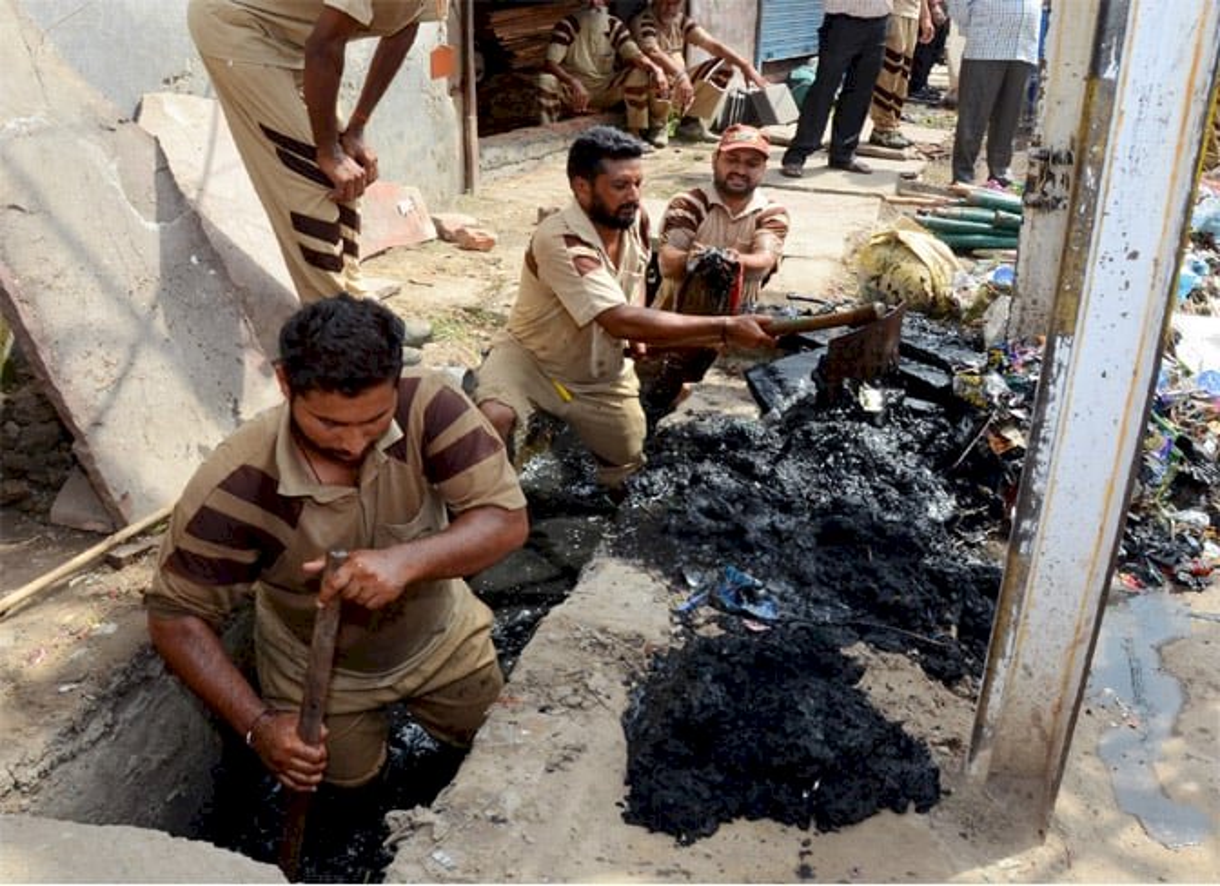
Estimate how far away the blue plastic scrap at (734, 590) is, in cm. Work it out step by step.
Endpoints: (677, 607), (779, 616)
Actual span ≈ 29.8 cm
Span in the image = √((779 - 677)² + (616 - 607)²) = 102 px
Focal length ≈ 1120 px
Distance from the camera = focal length × actual span / span in the image = 1120 × 29.8 / 102 = 327.2 cm
